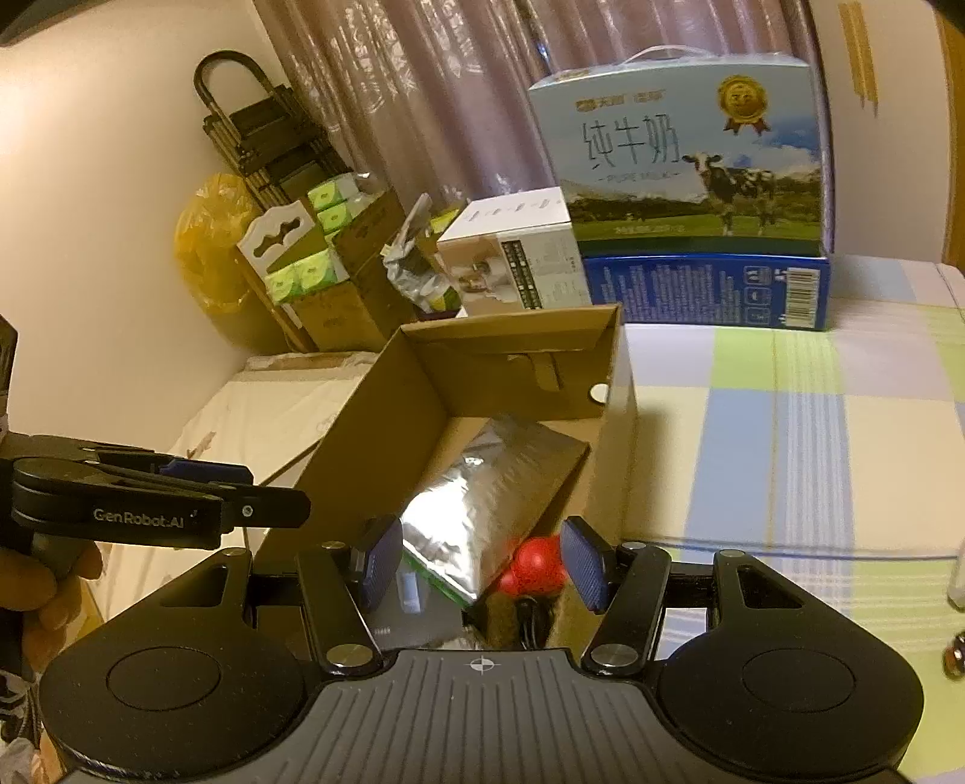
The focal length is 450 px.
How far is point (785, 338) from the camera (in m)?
0.404
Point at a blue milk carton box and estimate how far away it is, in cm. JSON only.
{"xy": [685, 154], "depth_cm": 33.5}
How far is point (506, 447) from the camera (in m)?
0.357
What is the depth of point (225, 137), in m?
1.260
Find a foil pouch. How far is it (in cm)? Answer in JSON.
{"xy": [464, 526], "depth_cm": 31.6}
